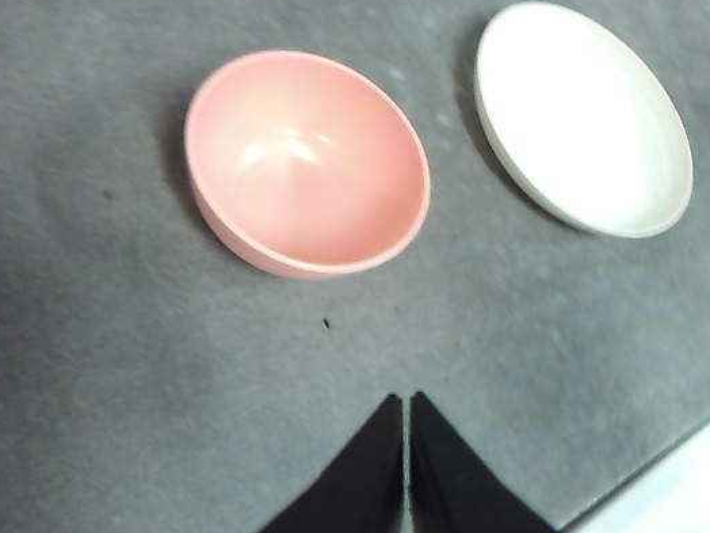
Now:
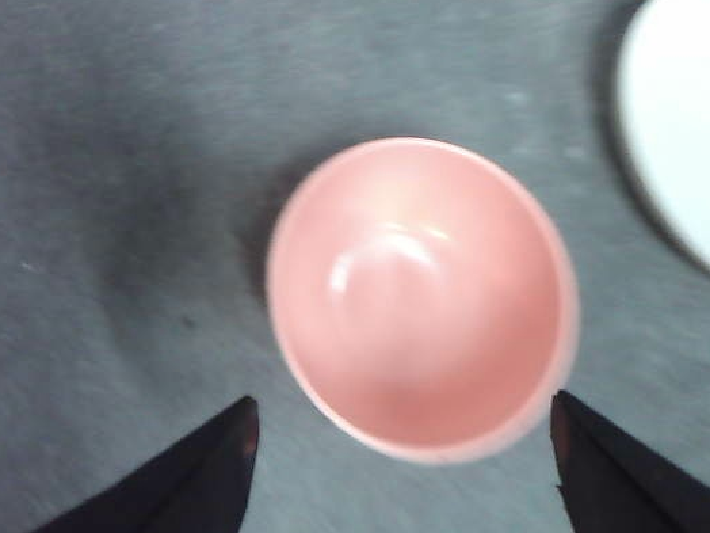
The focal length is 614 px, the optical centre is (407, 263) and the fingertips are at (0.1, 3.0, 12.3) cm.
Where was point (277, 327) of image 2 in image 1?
[191, 168]
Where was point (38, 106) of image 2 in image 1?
out of view
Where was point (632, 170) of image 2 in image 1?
[481, 129]
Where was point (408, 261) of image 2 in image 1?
[299, 160]
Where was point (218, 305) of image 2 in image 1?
[135, 186]
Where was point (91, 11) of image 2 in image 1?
out of view
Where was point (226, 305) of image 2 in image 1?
[142, 187]
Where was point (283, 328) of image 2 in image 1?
[194, 167]
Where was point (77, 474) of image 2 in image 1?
out of view
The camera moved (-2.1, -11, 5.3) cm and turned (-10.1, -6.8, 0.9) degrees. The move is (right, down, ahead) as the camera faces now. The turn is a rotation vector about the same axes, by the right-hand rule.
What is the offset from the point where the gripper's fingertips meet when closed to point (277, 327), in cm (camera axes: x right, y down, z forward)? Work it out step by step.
Same point in image 1: (191, 168)
Lens distortion: small
With the camera's turn undone = (191, 168) rotated by (10.1, 6.8, -0.9) degrees = (260, 61)
Parallax in y = 61 - 327 = -266 px
Pixels from centre = 61 - 263 = -202 px
Depth = (focal length * move down - pixels from centre * move ahead) / parallax = (614 * (-11) - (-202) * 5.3) / (-266) = (-6754 - (-1070.6)) / (-266) = -5683.4 / (-266) = 21.4 cm
Right of the camera = (x - centre x) * depth / focal length = (277 - 407) * 21.4 / 614 = -4.5 cm
Down from the camera = (y - centre y) * depth / focal length = (327 - 263) * 21.4 / 614 = 2.2 cm
From the fingertips = (right, down, depth) - fingertips = (-4.5, 2.2, 21.4) - (0.1, 3.0, 12.3) = (-4.6, -0.8, 9.1) cm
If I closed now, would that point be between the fingertips? no
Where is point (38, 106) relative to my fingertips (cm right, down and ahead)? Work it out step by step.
Same point in image 1: out of view, so can't triangulate
Depth by eye ~ 25.7 cm
Right of the camera ~ -15.3 cm
Down from the camera ~ -6.5 cm
From the fingertips = (right, down, depth) - fingertips = (-15.3, -6.5, 25.7) - (0.1, 3.0, 12.3) = (-15.4, -9.5, 13.4) cm
If I closed now, would that point be between the fingertips? no
